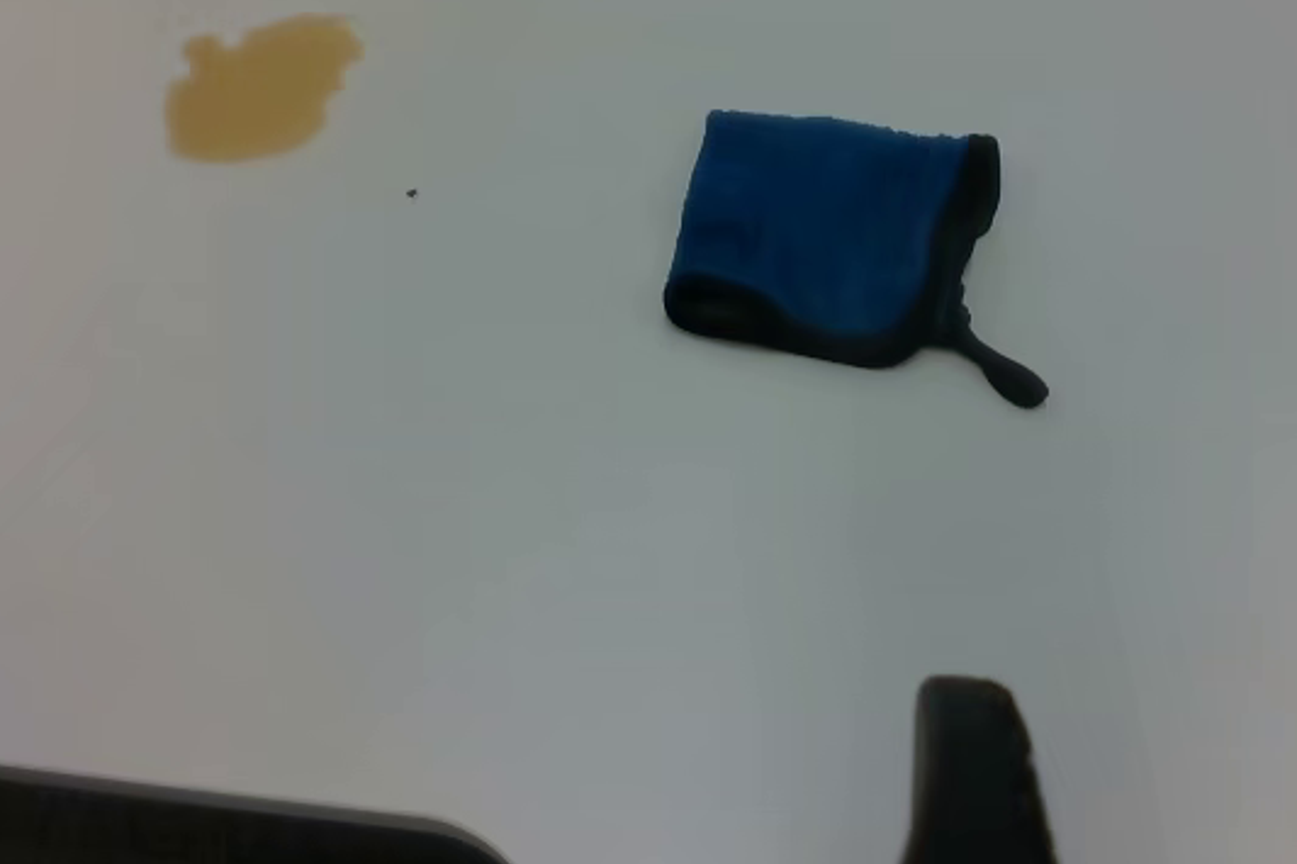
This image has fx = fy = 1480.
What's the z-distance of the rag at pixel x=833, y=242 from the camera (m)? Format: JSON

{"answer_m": 0.557}

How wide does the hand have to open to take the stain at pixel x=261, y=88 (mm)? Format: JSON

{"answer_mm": 76}

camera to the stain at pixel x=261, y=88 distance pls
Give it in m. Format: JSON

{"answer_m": 0.614}

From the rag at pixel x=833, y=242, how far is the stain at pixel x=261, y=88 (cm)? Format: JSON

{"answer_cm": 24.8}

